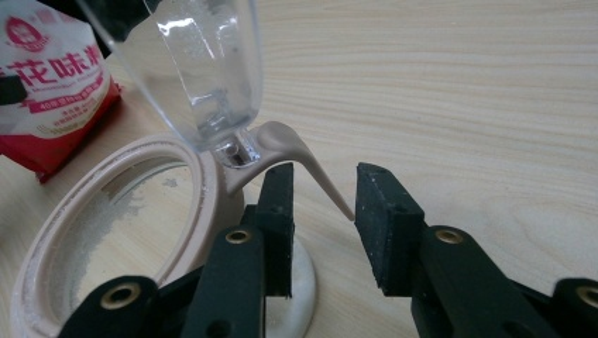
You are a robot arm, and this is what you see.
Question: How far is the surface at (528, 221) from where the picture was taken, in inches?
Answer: 5.4 in

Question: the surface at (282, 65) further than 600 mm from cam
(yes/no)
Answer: no

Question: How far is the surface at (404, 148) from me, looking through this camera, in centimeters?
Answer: 18.5 cm

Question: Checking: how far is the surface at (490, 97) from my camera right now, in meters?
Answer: 0.183 m

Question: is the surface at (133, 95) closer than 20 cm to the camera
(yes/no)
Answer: no

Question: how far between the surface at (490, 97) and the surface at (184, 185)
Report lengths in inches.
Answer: 8.7 in

